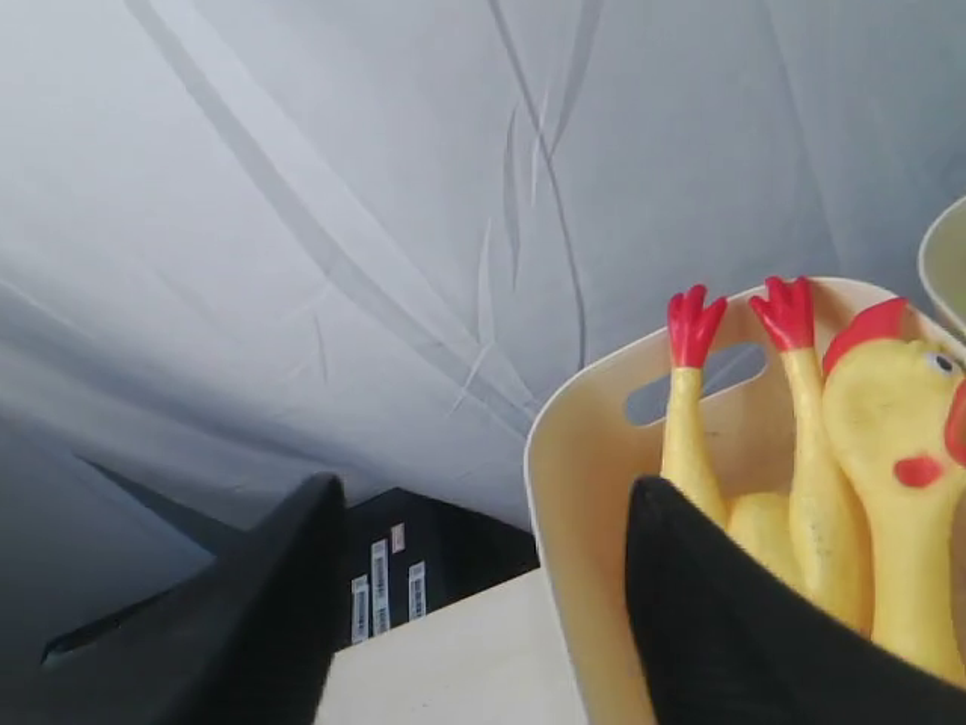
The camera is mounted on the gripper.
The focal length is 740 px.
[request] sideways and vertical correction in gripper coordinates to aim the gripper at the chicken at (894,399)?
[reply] right: 153 millimetres; down: 52 millimetres
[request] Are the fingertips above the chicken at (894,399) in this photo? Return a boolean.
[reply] false
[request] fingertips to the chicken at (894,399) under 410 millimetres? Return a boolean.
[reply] true
